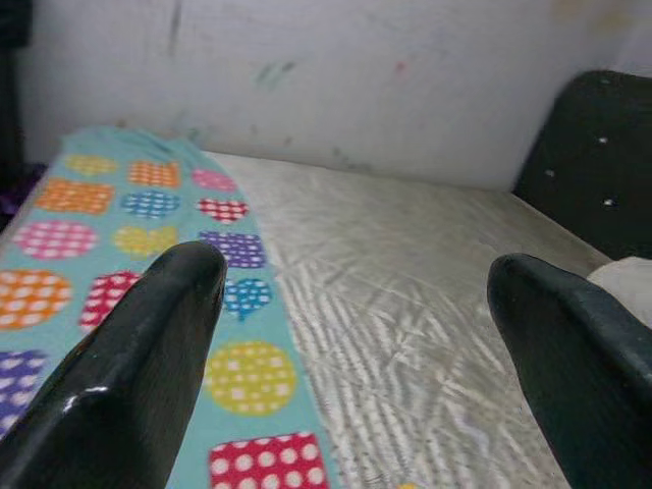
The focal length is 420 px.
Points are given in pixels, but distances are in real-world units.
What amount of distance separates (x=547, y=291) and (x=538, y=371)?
1.6 centimetres

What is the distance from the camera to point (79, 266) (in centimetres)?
69.1

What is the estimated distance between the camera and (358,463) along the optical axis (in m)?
0.515

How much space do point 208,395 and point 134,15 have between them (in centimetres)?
107.2

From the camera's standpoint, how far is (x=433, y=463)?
54.0 cm

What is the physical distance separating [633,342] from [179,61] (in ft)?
4.478

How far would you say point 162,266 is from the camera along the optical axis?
0.272ft

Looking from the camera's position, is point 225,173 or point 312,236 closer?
point 312,236

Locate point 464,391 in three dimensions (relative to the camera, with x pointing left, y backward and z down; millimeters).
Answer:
(-218, -668, 244)

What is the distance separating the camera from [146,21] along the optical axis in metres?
1.141

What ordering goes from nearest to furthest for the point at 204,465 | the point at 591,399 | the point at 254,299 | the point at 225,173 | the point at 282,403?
the point at 591,399, the point at 204,465, the point at 282,403, the point at 254,299, the point at 225,173

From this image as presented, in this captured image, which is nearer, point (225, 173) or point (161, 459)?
point (161, 459)

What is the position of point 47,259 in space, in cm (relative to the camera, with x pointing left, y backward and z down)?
(46.9, -68.3, 3.0)

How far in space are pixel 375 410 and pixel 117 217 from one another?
630 millimetres

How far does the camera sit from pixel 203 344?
8.8 cm

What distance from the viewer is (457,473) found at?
0.535 m

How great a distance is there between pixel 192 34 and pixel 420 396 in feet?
3.741

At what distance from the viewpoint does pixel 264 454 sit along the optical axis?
492 millimetres

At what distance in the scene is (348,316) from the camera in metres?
0.768

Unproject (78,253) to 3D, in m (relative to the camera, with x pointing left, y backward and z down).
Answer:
(0.437, -0.717, 0.020)

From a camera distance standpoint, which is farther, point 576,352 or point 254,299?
point 254,299

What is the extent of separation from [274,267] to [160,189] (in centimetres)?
36.8

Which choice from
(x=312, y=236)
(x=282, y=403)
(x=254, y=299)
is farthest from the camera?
(x=312, y=236)
